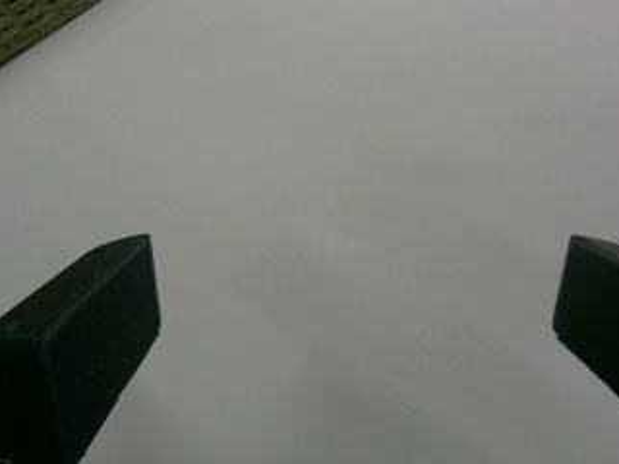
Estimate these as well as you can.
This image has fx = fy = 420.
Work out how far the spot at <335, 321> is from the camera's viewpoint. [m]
0.197m.
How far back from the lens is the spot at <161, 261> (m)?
0.231m.
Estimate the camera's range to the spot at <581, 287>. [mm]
87mm.
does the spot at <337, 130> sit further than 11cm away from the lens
Yes.
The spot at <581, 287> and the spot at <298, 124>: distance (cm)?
20.8cm.
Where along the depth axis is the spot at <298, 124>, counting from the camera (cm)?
26.8cm.
